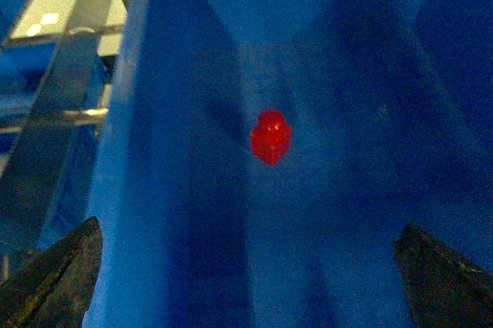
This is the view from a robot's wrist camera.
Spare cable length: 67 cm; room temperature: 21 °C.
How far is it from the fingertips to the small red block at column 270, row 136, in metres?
I'd put it at 0.258m.

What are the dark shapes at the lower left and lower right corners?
They are probably the fingers of the gripper that the camera is mounted on.

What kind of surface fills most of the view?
A smooth blue surface

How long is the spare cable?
The spare cable is 67 cm long.

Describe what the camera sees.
A small, bright red object sits by itself on a broad, smooth blue surface. Dark shapes, probably the gripper's fingers, reach in from the lower left and lower right corners. At the upper left, past a raised blue edge, there are some blurry bars or rails.

